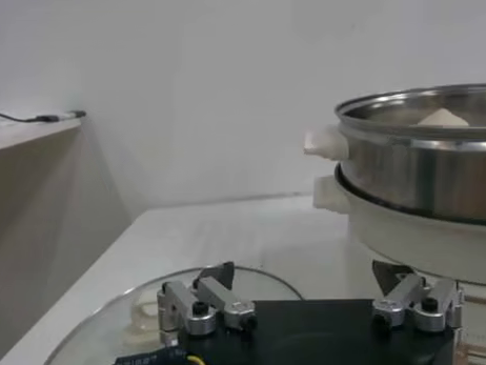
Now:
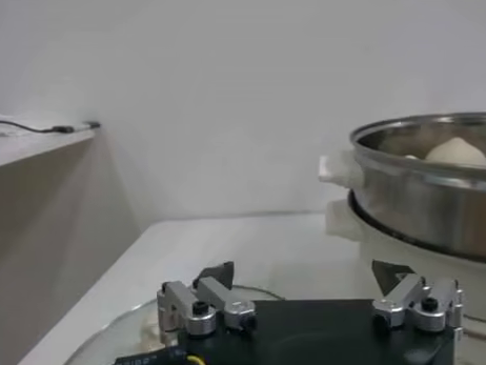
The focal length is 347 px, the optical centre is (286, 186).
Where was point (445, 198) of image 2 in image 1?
[430, 162]
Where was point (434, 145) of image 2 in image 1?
[421, 118]
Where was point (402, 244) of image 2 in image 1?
[388, 211]
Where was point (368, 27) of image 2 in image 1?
[353, 4]
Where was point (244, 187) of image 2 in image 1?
[234, 171]
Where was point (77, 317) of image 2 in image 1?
[68, 303]
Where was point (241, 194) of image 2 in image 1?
[231, 178]
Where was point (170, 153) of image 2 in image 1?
[158, 139]
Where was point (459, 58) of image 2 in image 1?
[444, 33]
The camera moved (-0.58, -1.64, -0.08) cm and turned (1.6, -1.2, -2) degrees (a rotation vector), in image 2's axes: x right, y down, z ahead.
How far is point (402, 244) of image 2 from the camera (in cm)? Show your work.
Same point in image 1: (388, 211)
Lens distortion: small
Corrected for the turn = (388, 211) rotated by (-1.6, 1.2, 2) degrees = (395, 225)
Parallax in y = 225 - 244 = -19 px
Pixels from centre = 225 - 186 = 39 px
Depth = (focal length × move down - pixels from centre × move ahead) / parallax = (347 × (-1.64) - 39 × (-0.08)) / (-19) = (-569.08 - (-3.12)) / (-19) = -565.96 / (-19) = 29.8 cm
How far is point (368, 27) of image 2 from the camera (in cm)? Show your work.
Same point in image 1: (353, 4)
Lens distortion: small
Corrected for the turn = (353, 4) rotated by (-1.6, 1.2, 2) degrees = (366, 18)
Parallax in y = 18 - 27 = -9 px, too small to triangulate
Estimated depth ≈ 62.2 cm
